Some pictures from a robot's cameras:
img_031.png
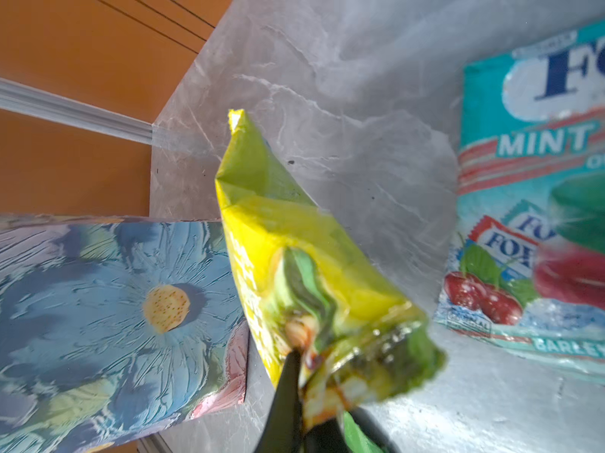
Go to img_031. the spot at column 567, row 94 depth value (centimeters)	10.5
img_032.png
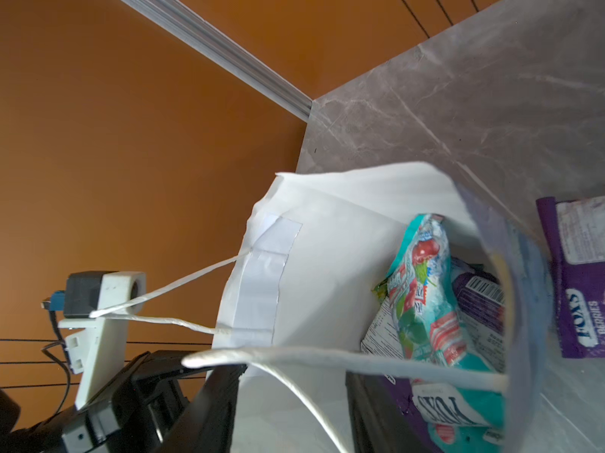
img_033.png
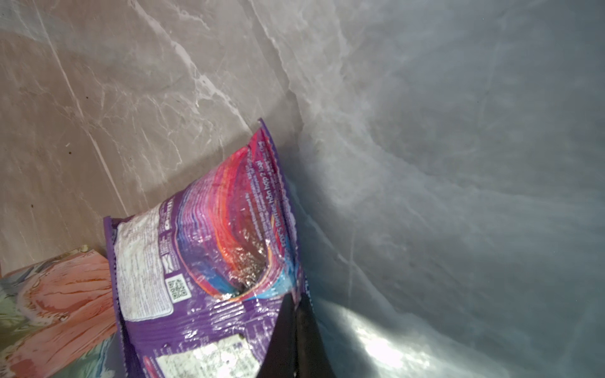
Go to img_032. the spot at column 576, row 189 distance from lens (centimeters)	26.7
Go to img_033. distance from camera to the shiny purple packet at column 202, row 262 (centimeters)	10.4
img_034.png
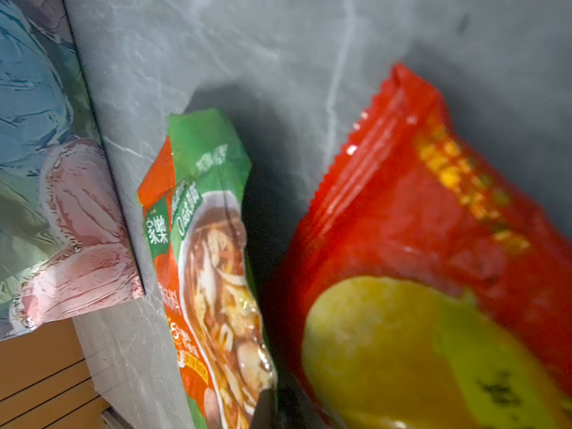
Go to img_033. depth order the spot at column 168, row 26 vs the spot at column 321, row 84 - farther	spot at column 168, row 26
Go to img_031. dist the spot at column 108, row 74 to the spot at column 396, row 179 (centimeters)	65.2
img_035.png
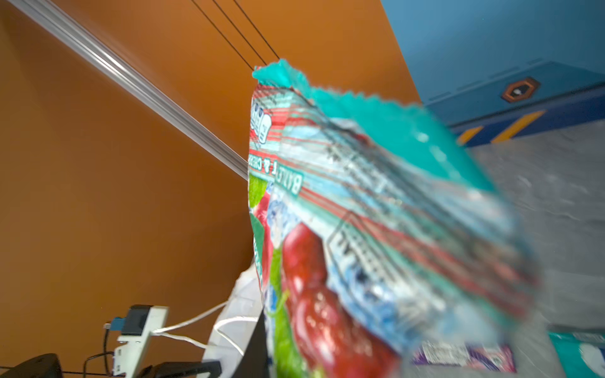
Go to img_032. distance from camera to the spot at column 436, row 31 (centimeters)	43.4
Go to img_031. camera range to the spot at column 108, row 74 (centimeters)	53.3
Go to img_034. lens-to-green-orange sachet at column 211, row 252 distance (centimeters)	9.7
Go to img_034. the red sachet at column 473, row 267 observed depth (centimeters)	5.5
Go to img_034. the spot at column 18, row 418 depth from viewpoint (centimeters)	52.1
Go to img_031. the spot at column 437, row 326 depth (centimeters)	16.4
